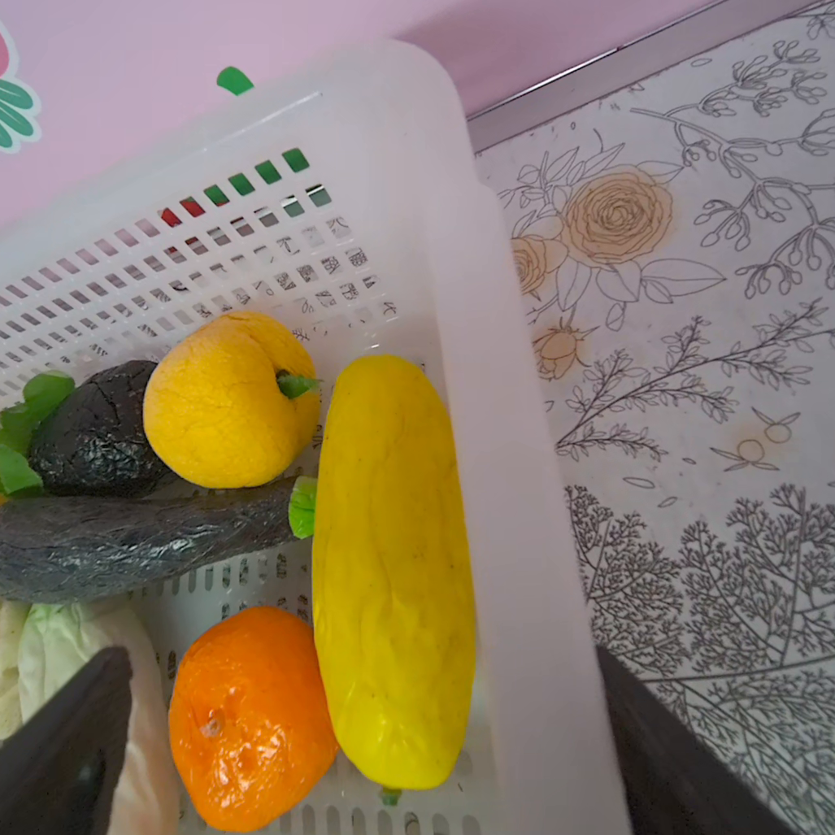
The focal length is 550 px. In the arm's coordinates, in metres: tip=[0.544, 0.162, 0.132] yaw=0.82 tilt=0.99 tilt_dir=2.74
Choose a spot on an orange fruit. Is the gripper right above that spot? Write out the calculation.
Orange fruit: at (254, 745)
Going straight down, the gripper lands at: (461, 666)
Error right in the image ≈ -0.066 m
Error up in the image ≈ -0.020 m
Image right, in the arm's axes = (cos(yaw), sin(yaw)) = (cos(0.82), sin(0.82)) = (0.682, 0.731)
Image up, in the arm's axes = (-sin(yaw), cos(yaw)) = (-0.731, 0.682)
Move = error right × image right + error up × image up = -0.066 × (0.682, 0.731) + (-0.020) × (-0.731, 0.682) = (-0.030, -0.062) m
Target = tip + move = (0.544, 0.162) + (-0.030, -0.062) = (0.514, 0.100) m
Distance to move = √((-0.030)² + (-0.062)²) = 0.069 m
Lined up (within 0.02 m)? 0.069 ≥ 0.02, so no
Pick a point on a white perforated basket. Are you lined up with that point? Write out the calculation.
White perforated basket: at (314, 210)
Going straight down, the gripper lands at: (461, 666)
Error right in the image ≈ -0.032 m
Error up in the image ≈ 0.137 m
Image right, in the arm's axes = (cos(yaw), sin(yaw)) = (cos(0.82), sin(0.82)) = (0.682, 0.731)
Image up, in the arm's axes = (-sin(yaw), cos(yaw)) = (-0.731, 0.682)
Move = error right × image right + error up × image up = -0.032 × (0.682, 0.731) + 0.137 × (-0.731, 0.682) = (-0.122, 0.070) m
Target = tip + move = (0.544, 0.162) + (-0.122, 0.070) = (0.422, 0.232) m
Distance to move = √((-0.122)² + 0.070²) = 0.141 m
Lined up (within 0.02 m)? 0.141 ≥ 0.02, so no
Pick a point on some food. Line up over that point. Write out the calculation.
Food: at (232, 404)
Going straight down, the gripper lands at: (461, 666)
Error right in the image ≈ -0.072 m
Error up in the image ≈ 0.078 m
Image right, in the arm's axes = (cos(yaw), sin(yaw)) = (cos(0.82), sin(0.82)) = (0.682, 0.731)
Image up, in the arm's axes = (-sin(yaw), cos(yaw)) = (-0.731, 0.682)
Move = error right × image right + error up × image up = -0.072 × (0.682, 0.731) + 0.078 × (-0.731, 0.682) = (-0.106, 0.001) m
Target = tip + move = (0.544, 0.162) + (-0.106, 0.001) = (0.438, 0.163) m
Distance to move = √((-0.106)² + 0.001²) = 0.106 m
Lined up already (within 0.02 m)? 0.106 ≥ 0.02, so no
